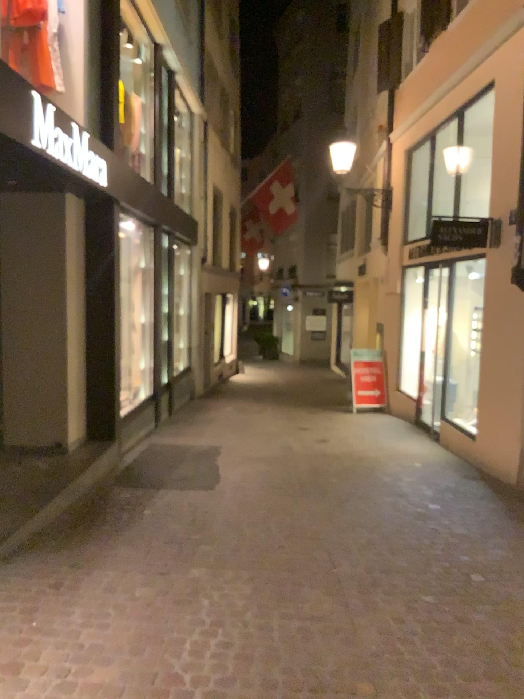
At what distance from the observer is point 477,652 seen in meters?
2.88

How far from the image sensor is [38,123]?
163 inches

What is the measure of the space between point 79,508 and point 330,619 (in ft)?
7.91

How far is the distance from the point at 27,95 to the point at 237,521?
339 centimetres

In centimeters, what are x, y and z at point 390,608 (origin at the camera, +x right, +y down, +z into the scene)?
(72, 150, 330)

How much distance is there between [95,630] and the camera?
2.93 metres

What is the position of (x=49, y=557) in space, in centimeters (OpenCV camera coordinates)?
(-135, 137, 376)

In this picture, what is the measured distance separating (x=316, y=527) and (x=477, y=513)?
143 cm

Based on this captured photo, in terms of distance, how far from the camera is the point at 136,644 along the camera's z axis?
2836 millimetres

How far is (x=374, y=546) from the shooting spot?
13.8ft

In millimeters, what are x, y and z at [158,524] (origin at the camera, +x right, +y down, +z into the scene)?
(-785, 1394, 4500)

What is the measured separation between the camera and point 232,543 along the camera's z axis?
4188 mm

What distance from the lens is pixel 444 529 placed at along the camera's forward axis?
454 cm

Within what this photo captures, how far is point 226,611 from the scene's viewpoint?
126 inches

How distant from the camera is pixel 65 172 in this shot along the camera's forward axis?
4.79 m
